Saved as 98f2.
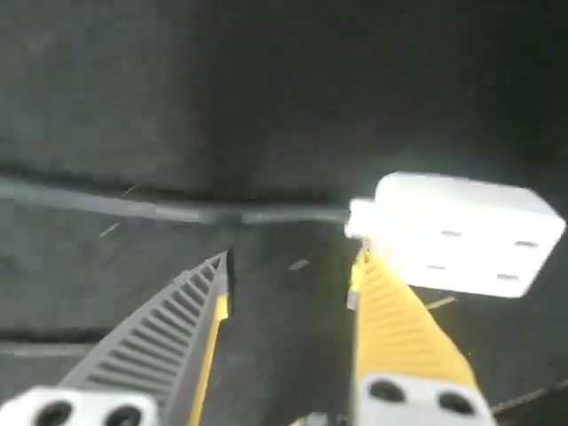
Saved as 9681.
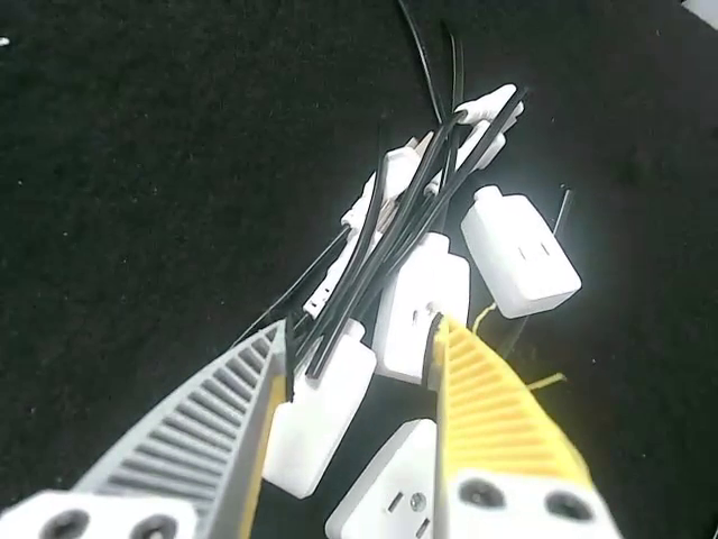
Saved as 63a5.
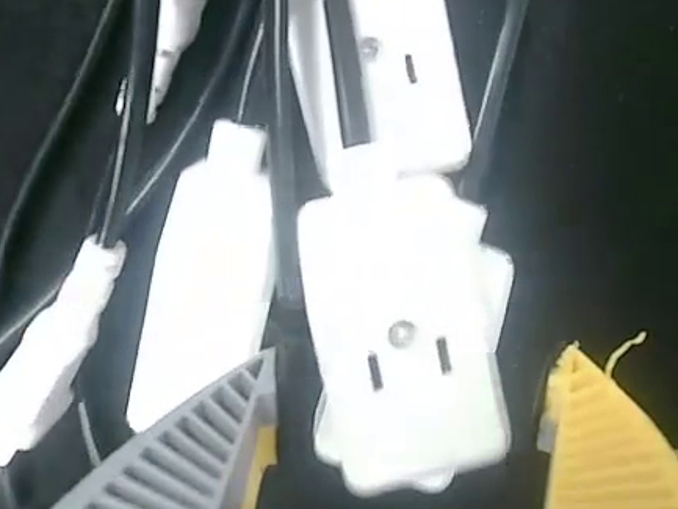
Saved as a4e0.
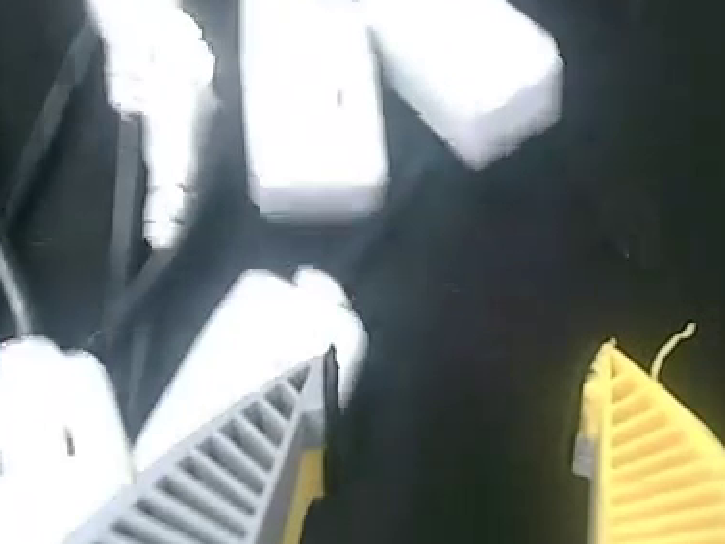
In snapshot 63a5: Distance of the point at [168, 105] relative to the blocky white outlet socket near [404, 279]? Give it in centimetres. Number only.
6.9
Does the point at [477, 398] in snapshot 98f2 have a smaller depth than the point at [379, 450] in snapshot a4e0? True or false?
true
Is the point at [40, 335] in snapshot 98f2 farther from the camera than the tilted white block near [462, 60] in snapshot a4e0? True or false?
false
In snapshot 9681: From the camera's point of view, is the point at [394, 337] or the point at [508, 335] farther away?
point at [508, 335]
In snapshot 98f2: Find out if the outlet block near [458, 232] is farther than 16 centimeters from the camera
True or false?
false
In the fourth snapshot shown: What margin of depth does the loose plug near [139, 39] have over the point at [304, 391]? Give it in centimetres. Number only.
9.6
